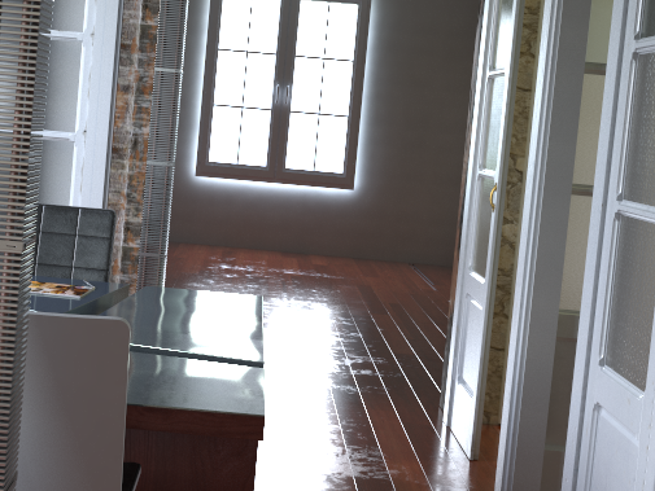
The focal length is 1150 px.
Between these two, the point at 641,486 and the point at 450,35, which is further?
the point at 450,35

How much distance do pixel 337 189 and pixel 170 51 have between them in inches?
267

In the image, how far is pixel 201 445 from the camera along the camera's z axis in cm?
304

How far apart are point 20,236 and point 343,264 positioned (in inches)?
362

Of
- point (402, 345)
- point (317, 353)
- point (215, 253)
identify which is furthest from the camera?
point (215, 253)

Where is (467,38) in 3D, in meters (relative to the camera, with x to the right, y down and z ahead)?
(1.38, -2.06, 11.44)

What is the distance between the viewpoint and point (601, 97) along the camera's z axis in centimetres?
412

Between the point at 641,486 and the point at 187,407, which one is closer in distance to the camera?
the point at 187,407

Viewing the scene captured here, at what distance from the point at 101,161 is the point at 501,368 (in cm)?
207

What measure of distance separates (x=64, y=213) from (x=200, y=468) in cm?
163

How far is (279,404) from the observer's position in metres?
5.37

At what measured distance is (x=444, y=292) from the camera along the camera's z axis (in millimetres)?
9741

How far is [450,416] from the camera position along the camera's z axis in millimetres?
5279

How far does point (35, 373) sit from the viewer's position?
2.18 metres

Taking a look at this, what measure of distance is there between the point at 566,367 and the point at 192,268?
18.9ft

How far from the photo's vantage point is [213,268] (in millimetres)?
9769

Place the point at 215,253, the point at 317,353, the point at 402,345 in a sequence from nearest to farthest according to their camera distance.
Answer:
the point at 317,353 < the point at 402,345 < the point at 215,253

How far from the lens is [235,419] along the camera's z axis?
101 inches

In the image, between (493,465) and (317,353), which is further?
(317,353)

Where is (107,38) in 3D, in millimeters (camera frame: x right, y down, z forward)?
(-939, -883, 4803)

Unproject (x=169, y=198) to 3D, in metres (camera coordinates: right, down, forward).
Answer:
(-0.68, -0.20, 4.86)

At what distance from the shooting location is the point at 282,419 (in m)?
5.13

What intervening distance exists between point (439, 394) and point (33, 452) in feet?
12.7
